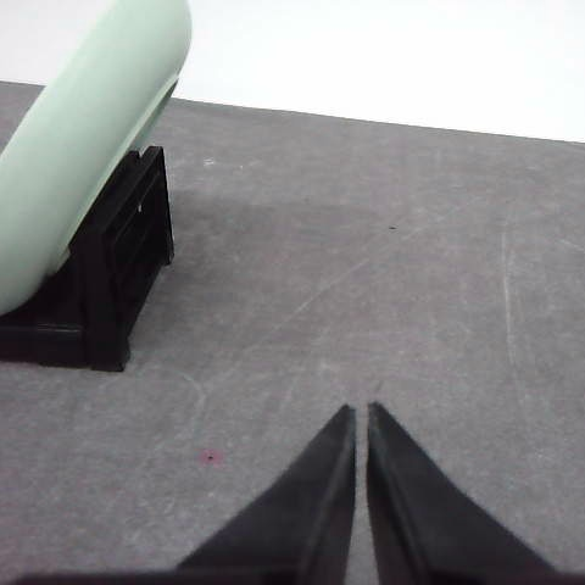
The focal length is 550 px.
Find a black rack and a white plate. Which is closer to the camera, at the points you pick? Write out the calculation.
Black rack: pixel (77, 322), depth ≈ 27.3 cm
White plate: pixel (96, 112), depth ≈ 20.5 cm
Compare the depths: 20.5 < 27.3
Closer to the camera: white plate
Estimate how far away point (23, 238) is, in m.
0.210
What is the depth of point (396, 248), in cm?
43.0
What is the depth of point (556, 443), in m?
0.279
